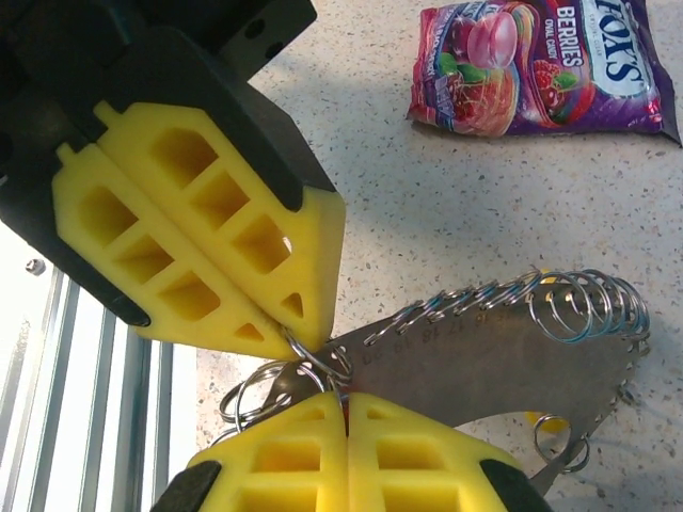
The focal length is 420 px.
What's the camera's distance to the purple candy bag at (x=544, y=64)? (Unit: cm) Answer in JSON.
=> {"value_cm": 25.9}
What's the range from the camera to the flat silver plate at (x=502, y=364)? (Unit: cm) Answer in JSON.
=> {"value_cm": 13.7}
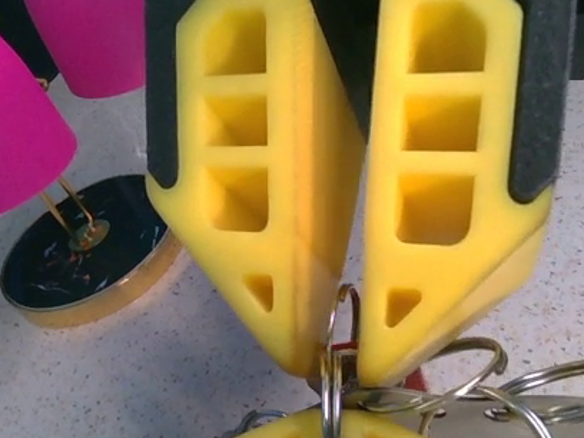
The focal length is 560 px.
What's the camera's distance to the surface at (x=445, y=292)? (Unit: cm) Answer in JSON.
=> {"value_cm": 7.6}
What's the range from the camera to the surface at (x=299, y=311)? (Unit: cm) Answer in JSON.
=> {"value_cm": 8.7}
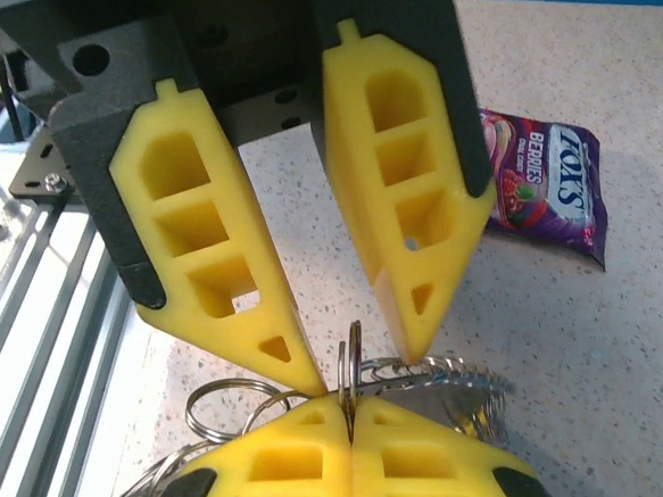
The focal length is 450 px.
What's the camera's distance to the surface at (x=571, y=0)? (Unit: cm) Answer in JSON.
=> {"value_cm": 56.1}
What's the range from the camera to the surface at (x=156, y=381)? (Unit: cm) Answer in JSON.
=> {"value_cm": 26.0}
